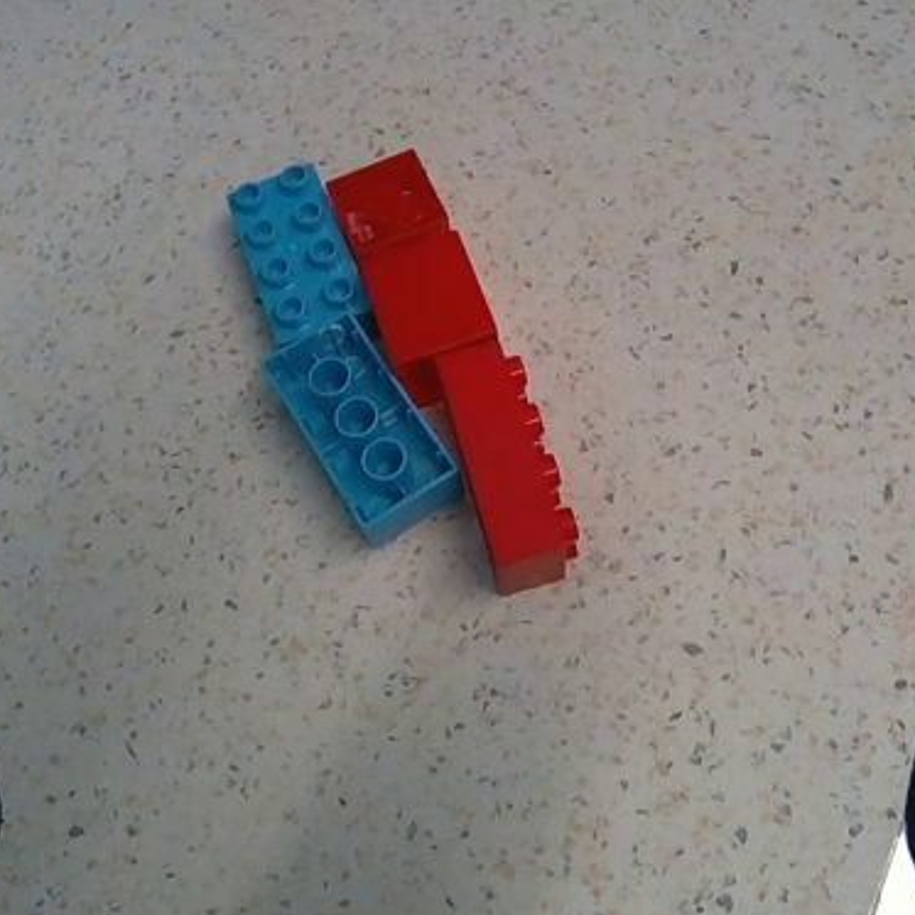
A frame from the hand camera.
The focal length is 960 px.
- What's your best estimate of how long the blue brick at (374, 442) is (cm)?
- approximately 6.7cm
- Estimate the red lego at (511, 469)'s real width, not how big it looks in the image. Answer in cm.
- approximately 2.3cm
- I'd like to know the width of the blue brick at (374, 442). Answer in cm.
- approximately 3.1cm
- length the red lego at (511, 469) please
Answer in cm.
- approximately 6.9cm
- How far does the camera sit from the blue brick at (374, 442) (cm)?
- approximately 27.3cm
